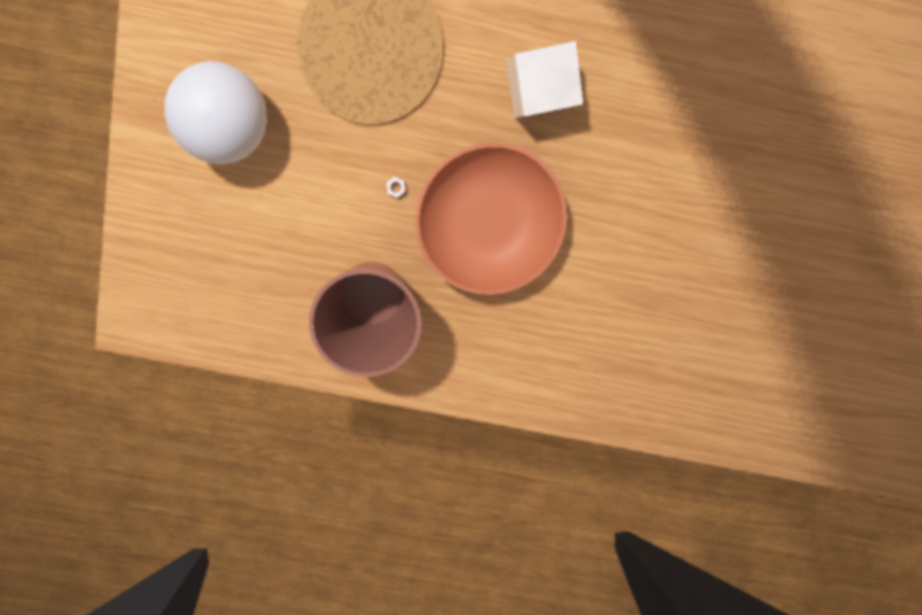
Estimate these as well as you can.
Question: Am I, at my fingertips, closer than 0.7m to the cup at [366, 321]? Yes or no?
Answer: Yes

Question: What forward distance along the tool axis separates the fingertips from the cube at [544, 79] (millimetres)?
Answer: Roughly 317mm

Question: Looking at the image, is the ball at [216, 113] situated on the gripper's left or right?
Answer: Left

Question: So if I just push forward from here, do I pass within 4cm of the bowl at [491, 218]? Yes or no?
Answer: No

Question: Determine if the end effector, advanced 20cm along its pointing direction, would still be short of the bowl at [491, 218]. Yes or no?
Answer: Yes

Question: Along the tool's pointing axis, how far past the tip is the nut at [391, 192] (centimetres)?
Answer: Roughly 35cm

